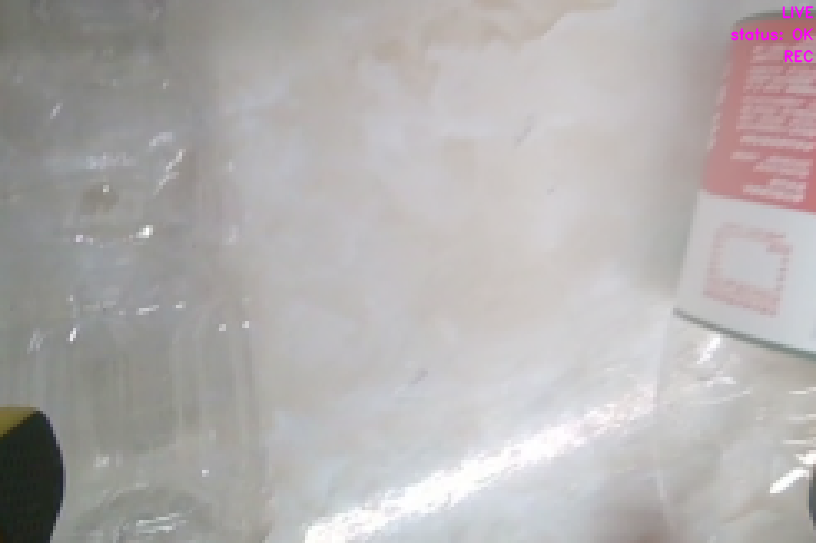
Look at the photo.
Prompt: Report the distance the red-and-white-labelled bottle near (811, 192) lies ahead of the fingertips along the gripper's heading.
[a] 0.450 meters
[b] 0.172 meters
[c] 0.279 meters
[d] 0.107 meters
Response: [d]

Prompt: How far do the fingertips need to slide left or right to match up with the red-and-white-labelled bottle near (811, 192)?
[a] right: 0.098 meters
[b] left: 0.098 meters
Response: [a]

